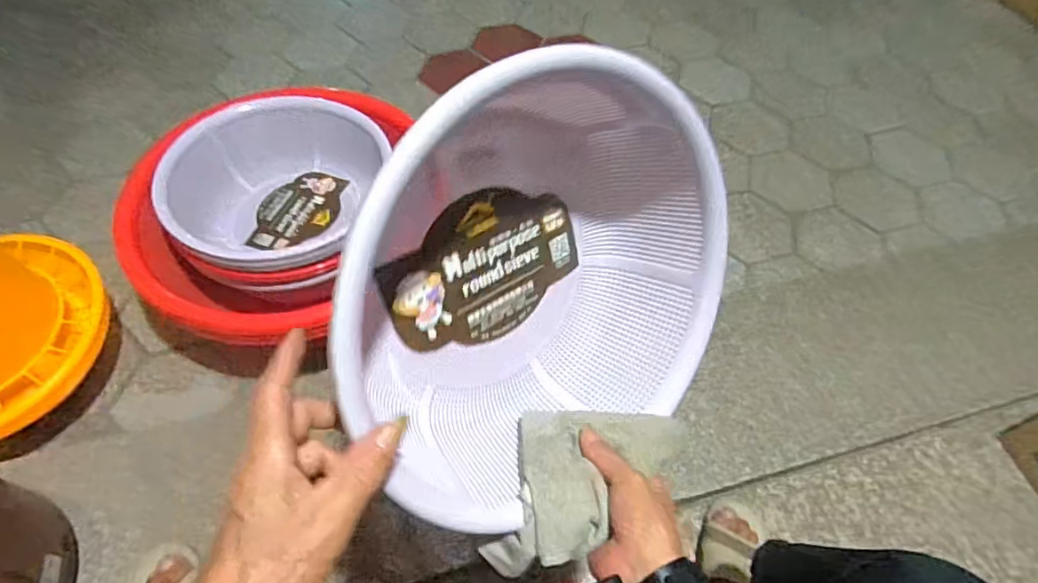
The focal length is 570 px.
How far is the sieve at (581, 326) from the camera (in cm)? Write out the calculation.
Opposite edges: (518, 53), (515, 531)
Real size ~ 38.4 cm
Apparent size = sqrt((518 - 515)**2 + (531 - 53)**2) = 478 px
Distance from the camera = focal length * real size / apparent size = 570 * 38.4 / 478 = 45.8 cm
